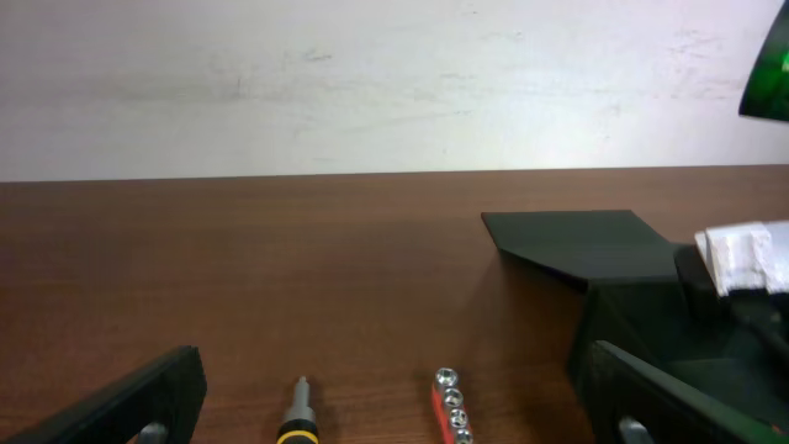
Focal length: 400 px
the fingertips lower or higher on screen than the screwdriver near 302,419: higher
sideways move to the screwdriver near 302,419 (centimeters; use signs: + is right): -5.6
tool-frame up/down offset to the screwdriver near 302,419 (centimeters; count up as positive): -14.4
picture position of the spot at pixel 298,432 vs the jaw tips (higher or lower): lower
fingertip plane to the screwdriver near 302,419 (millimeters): 95
